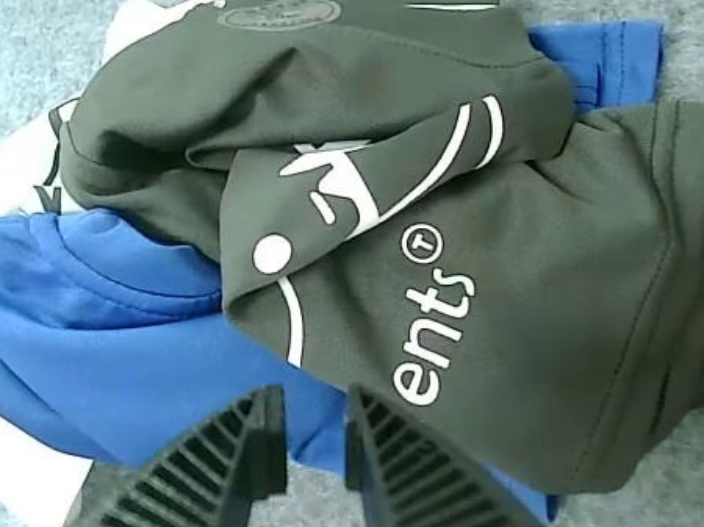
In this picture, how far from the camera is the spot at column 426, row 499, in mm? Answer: About 91 mm.
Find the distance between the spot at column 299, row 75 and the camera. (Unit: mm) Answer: 197 mm or so.
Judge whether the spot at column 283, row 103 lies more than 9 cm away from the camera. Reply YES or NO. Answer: YES
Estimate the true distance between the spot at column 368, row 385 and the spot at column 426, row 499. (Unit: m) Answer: Roughly 0.104 m in a straight line.
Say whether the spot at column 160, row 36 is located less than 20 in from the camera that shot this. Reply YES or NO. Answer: YES
